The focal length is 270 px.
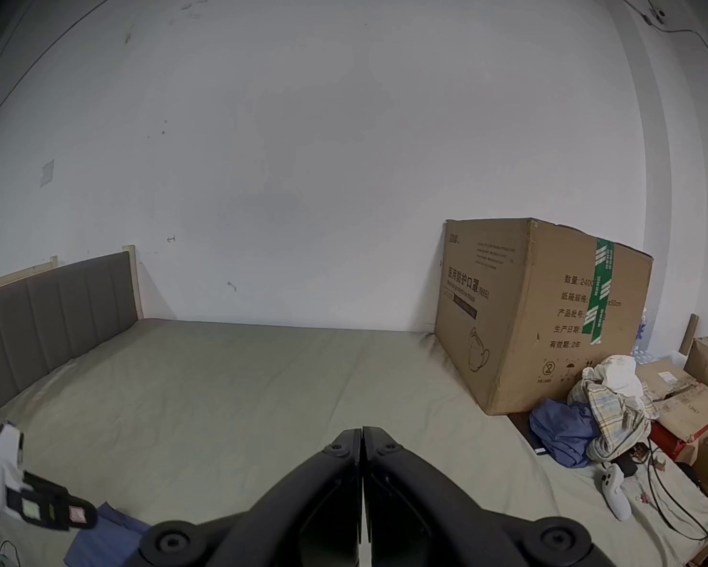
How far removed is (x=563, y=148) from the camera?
3.240 feet

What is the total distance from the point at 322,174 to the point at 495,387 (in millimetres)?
987

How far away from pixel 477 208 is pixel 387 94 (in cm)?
62.5

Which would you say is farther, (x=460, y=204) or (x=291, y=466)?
(x=460, y=204)

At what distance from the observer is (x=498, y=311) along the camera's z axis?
62.5 cm

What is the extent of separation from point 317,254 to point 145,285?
0.95 metres

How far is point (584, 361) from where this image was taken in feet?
1.79

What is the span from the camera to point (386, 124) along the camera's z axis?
101.9cm

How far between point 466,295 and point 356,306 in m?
0.49

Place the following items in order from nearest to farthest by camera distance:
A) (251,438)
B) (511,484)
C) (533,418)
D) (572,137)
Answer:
(511,484) < (251,438) < (533,418) < (572,137)

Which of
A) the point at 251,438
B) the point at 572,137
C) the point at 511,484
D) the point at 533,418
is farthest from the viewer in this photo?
the point at 572,137

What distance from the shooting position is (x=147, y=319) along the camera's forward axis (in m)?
1.16

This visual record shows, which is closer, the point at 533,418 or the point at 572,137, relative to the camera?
the point at 533,418

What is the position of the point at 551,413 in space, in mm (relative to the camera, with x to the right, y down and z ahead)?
(483, 307, 493)

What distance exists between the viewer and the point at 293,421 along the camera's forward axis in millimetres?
560

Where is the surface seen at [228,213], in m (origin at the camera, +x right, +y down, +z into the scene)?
(-0.553, -0.315, 1.103)

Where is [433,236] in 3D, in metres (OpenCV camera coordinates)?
(0.333, -0.203, 1.116)

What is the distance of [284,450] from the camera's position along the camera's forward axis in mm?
466

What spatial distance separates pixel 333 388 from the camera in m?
0.70

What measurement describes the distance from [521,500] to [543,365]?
352mm

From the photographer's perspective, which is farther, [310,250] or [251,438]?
[310,250]

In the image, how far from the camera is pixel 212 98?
3.239ft

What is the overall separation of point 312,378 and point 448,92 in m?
1.26
